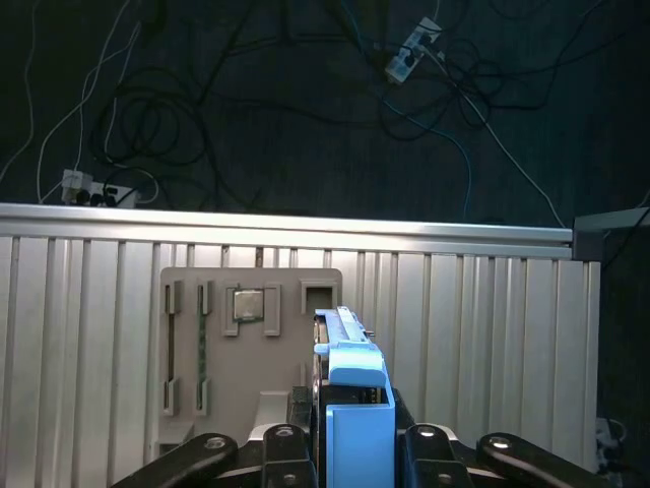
The surface at <436, 309> and the surface at <103, 173> are 1.21m apart.
The surface at <90, 327> and the surface at <489, 54> are 1.42m apart.
The surface at <251, 258> and the surface at <219, 232> are 0.05m apart.
Along the camera's viewing axis, the surface at <219, 232> is 0.47m out.
